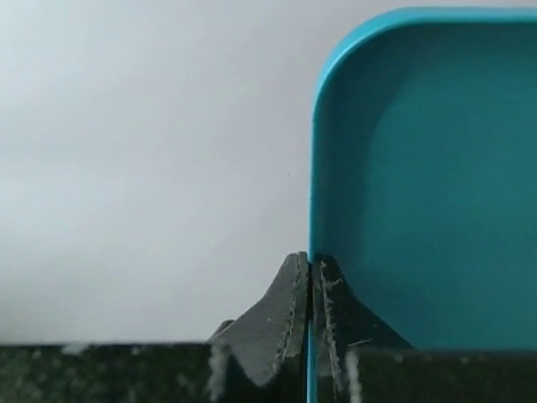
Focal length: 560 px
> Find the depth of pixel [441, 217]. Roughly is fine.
15 cm
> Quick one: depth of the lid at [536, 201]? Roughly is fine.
15 cm
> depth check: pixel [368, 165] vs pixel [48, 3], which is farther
Pixel [48, 3]
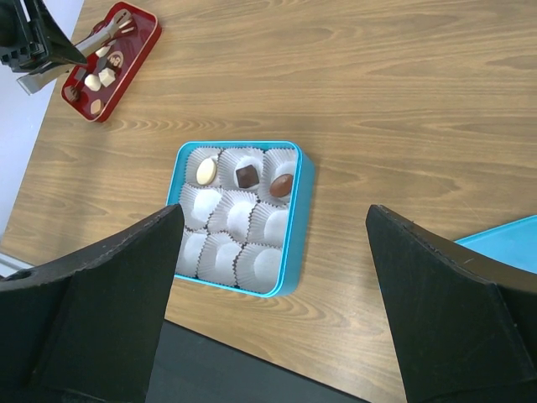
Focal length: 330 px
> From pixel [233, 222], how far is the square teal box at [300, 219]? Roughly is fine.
10 cm
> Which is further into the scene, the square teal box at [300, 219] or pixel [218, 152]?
Pixel [218, 152]
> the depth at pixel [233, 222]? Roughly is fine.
44 cm
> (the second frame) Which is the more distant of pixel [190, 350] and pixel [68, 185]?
Pixel [68, 185]
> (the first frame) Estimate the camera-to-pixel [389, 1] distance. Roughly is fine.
75 cm
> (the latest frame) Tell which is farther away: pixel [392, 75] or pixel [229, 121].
Pixel [229, 121]
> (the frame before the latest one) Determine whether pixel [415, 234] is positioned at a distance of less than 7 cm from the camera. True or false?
False
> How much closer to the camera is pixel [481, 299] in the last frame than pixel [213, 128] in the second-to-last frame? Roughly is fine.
69 cm
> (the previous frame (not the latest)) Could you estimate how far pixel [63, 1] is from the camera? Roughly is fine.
70 cm
